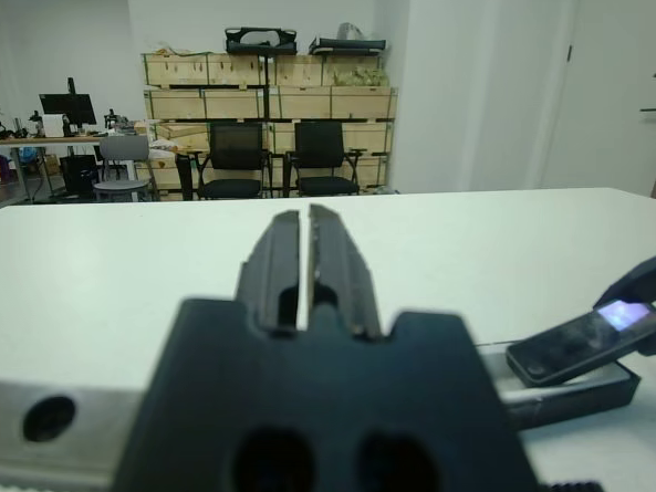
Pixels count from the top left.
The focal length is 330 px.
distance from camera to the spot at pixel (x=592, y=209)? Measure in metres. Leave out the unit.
0.62

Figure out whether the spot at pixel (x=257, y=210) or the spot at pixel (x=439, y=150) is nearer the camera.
spot at pixel (x=257, y=210)

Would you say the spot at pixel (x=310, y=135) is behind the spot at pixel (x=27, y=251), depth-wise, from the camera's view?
Yes.

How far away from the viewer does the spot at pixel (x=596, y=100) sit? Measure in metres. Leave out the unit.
2.10

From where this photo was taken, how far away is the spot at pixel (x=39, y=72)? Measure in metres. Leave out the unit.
3.14

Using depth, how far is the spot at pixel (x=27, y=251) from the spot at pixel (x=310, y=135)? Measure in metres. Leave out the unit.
2.26

